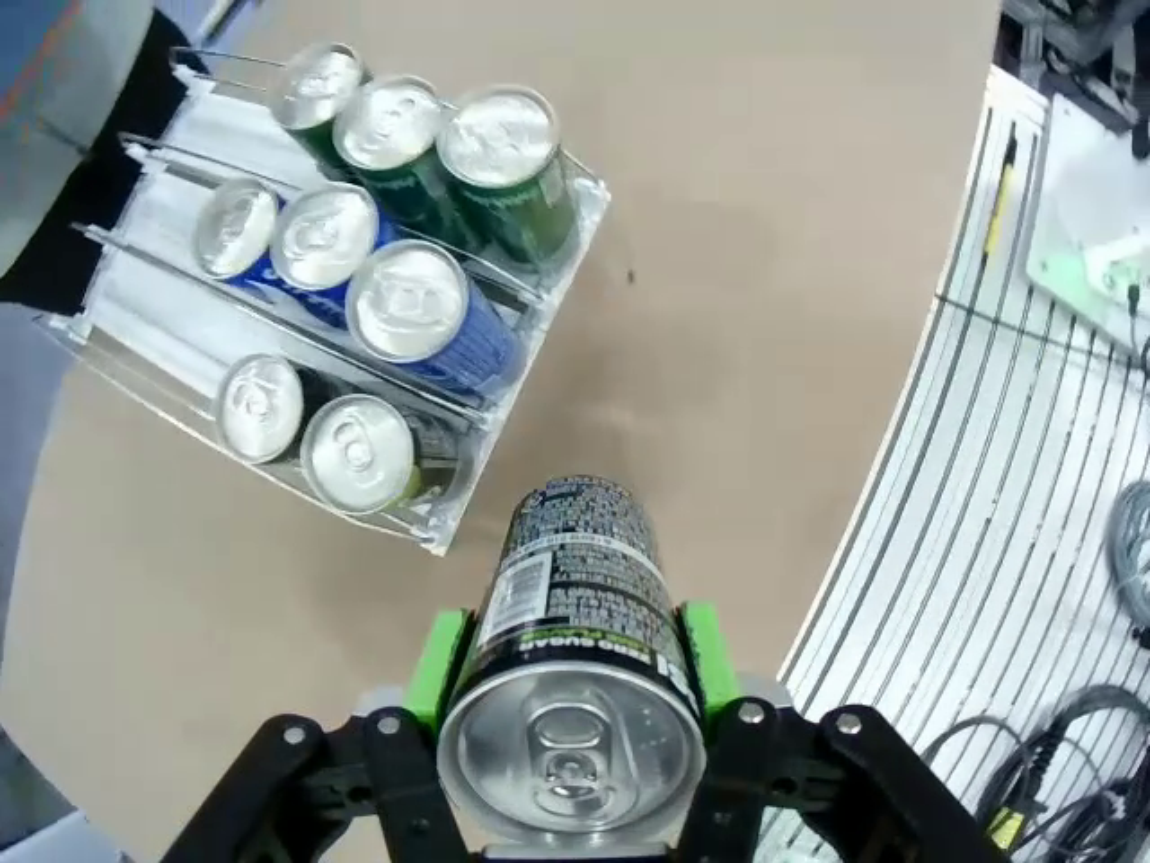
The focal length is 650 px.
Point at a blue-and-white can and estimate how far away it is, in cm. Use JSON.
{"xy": [421, 315], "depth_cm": 25.5}
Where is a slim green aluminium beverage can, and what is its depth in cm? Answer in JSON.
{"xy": [320, 80], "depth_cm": 26.9}
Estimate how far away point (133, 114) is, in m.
0.45
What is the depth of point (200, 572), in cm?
40.4
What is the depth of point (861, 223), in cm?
38.5
